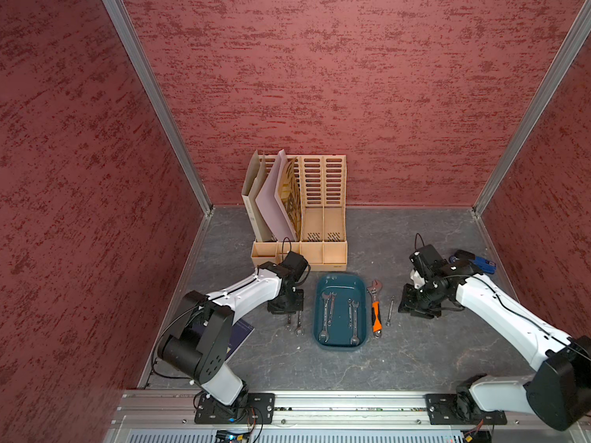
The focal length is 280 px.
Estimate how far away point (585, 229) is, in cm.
75.5
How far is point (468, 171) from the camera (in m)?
1.12
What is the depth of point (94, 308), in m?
0.67
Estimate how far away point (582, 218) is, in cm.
76.5
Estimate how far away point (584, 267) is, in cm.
75.4
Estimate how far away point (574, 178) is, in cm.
79.0
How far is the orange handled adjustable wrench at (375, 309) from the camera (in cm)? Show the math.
Endpoints: (374, 280), (376, 338)
True size ≈ 19.3 cm
Size in pixels = √((376 − 374)² + (338 − 280)²) = 58 px
Distance from the camera = focal length × true size / size in pixels = 280 × 19.3 / 58 = 93.2 cm
